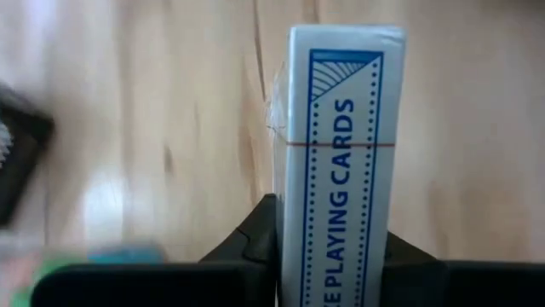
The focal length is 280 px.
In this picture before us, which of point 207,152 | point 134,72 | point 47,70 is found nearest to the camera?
point 207,152

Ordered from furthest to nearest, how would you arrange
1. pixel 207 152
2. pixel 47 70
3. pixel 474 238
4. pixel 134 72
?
1. pixel 47 70
2. pixel 134 72
3. pixel 207 152
4. pixel 474 238

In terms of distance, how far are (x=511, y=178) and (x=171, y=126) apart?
209mm

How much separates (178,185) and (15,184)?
0.183 metres

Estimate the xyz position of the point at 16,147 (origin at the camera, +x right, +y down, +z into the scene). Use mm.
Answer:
(-235, -8, 249)

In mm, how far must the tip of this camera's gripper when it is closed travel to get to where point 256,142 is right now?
81

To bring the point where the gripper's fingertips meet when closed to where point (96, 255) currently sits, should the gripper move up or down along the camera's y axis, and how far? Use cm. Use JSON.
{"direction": "down", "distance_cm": 6.1}

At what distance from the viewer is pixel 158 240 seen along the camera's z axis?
0.201 meters

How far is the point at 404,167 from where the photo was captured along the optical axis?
15.1 centimetres

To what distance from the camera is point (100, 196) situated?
0.225 metres

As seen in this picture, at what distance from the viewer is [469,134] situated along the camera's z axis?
0.142 m

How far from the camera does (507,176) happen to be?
0.135m

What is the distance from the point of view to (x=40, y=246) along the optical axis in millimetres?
243

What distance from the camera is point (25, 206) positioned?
10.04 inches

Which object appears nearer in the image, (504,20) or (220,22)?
(504,20)

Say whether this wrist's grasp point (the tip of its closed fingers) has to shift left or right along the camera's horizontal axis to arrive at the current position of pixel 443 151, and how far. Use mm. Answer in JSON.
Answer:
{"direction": "right", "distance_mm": 79}

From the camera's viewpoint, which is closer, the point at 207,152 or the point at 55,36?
the point at 207,152

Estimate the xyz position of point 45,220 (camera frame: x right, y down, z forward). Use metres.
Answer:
(-0.205, 0.057, 0.244)

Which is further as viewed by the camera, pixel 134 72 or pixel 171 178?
pixel 134 72

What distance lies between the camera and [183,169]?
0.199m

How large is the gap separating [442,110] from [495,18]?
5.4 centimetres

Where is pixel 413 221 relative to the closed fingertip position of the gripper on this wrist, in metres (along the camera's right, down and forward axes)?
(0.064, 0.016, 0.037)

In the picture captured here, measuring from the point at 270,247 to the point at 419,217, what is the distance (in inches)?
4.45

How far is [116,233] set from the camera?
0.215 m

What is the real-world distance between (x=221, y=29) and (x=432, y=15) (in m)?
0.136

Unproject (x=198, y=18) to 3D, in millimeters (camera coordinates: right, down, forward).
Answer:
(-58, -104, 208)

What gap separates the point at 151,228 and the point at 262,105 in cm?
12.3
